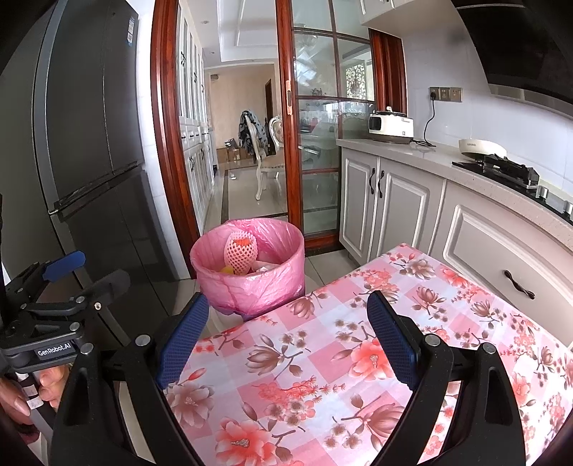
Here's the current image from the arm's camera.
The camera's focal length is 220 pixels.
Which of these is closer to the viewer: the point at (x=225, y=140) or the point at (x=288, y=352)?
the point at (x=288, y=352)
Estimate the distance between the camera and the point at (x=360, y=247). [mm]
1248 mm
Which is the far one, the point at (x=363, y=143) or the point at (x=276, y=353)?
the point at (x=363, y=143)
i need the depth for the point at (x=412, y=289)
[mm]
390 mm
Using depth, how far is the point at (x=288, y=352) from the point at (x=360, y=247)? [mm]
1043 mm
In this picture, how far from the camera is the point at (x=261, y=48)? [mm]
3291 mm
